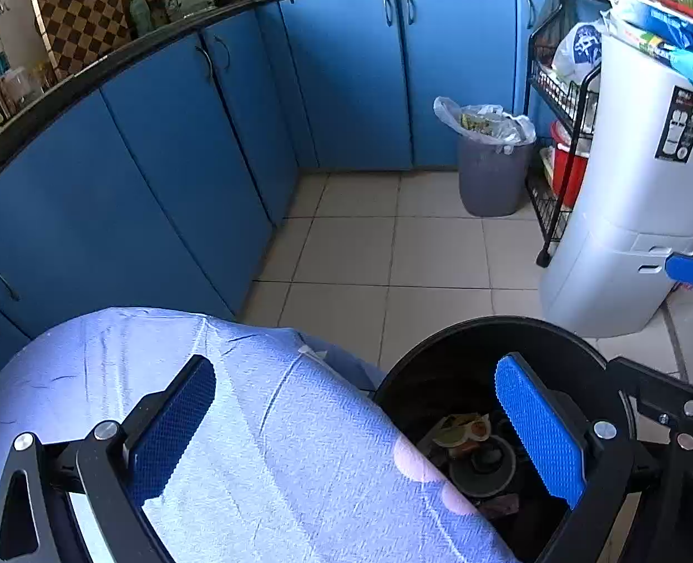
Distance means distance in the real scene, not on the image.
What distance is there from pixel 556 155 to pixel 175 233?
946 millimetres

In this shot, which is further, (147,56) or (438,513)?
(147,56)

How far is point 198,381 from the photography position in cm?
9.6

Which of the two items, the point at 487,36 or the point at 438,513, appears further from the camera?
the point at 487,36

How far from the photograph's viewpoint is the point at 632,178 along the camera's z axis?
41.4 cm

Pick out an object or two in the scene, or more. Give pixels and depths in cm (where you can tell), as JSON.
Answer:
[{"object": "smaller grey bin", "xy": [491, 170], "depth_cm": 93.3}, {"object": "pale blue cloth", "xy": [254, 463], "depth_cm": 16.1}, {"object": "tall white appliance", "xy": [645, 198], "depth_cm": 41.8}, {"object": "black wire rack", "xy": [573, 137]}]

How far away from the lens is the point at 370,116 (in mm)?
1103

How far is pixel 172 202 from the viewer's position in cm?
65.1

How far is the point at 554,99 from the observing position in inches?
26.59

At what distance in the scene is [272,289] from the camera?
1.034m

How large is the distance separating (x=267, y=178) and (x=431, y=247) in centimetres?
57.4

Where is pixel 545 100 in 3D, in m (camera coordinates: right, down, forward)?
(0.531, -0.480, 0.708)

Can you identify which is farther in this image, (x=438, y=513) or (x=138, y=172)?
(x=138, y=172)

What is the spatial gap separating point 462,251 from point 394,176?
1.519 feet

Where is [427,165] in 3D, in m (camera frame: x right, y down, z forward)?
(0.310, -0.443, 1.235)

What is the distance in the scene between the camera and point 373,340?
879mm

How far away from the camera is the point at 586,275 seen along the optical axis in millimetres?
626

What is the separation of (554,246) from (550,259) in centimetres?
4.9
